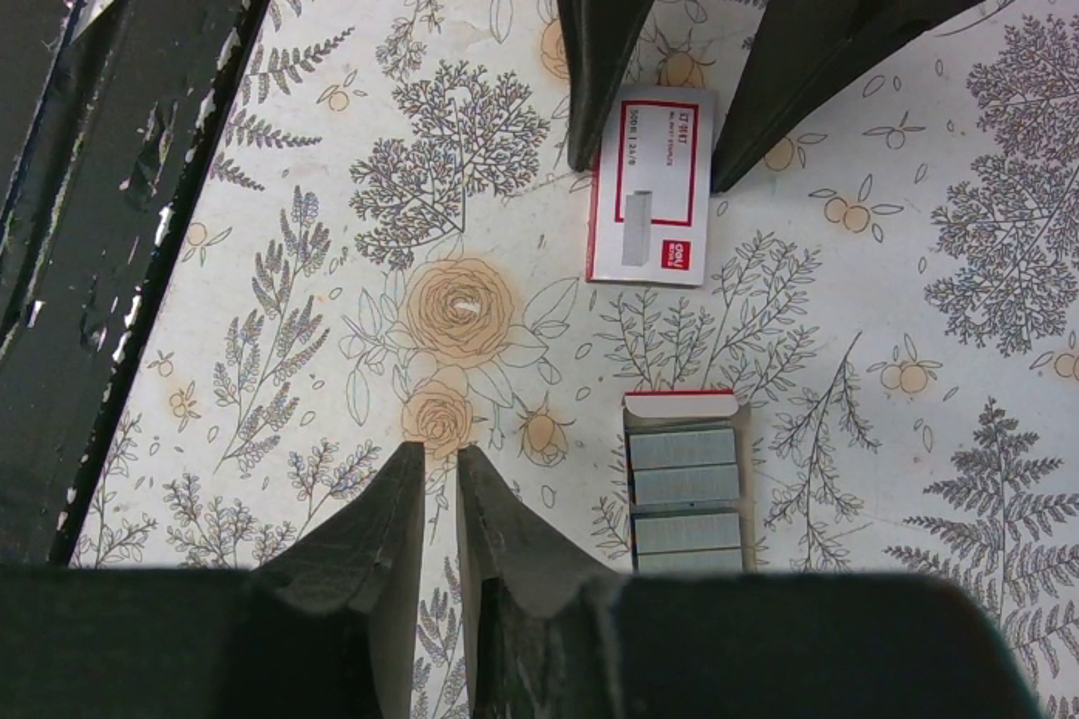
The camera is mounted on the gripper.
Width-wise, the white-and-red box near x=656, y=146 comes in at 1.6 in.
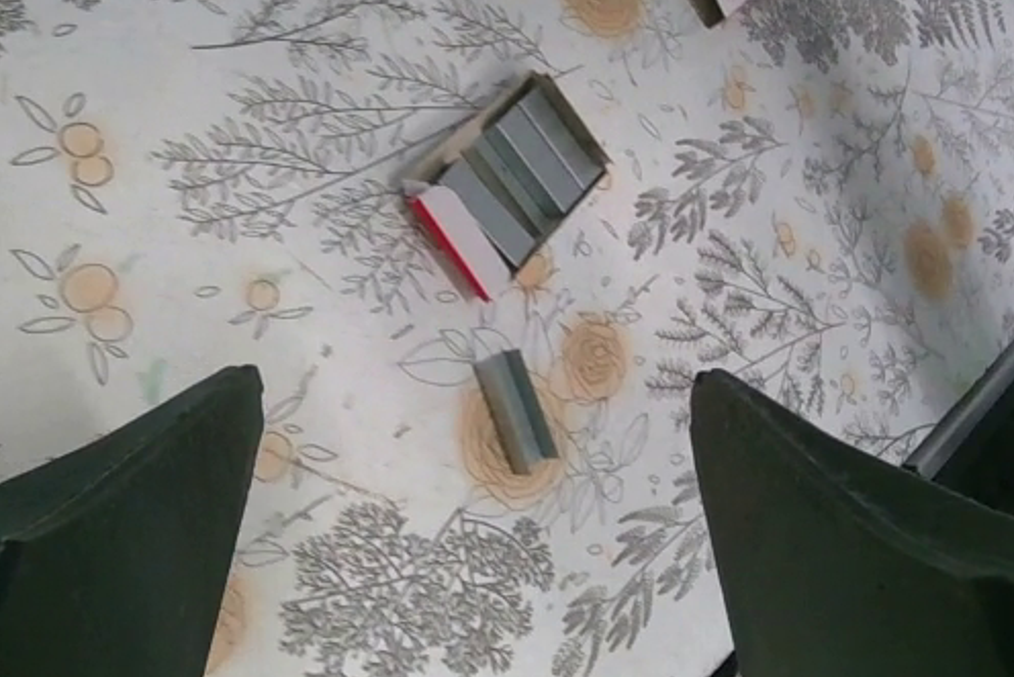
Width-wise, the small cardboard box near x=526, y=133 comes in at 1.8 in.
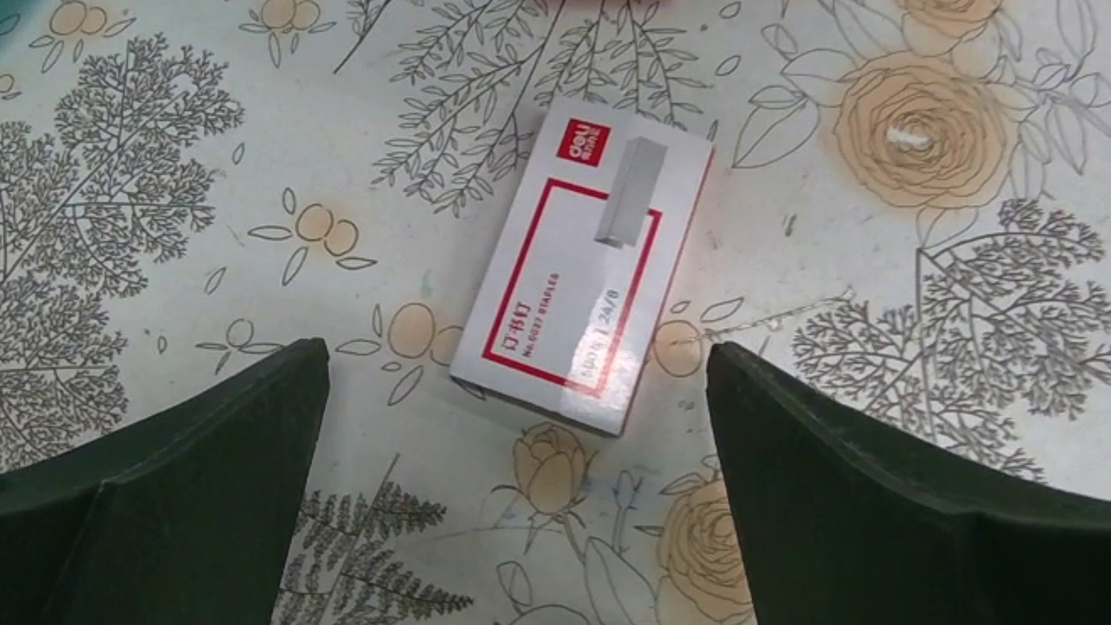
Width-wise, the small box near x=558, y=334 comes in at 1.5 in.
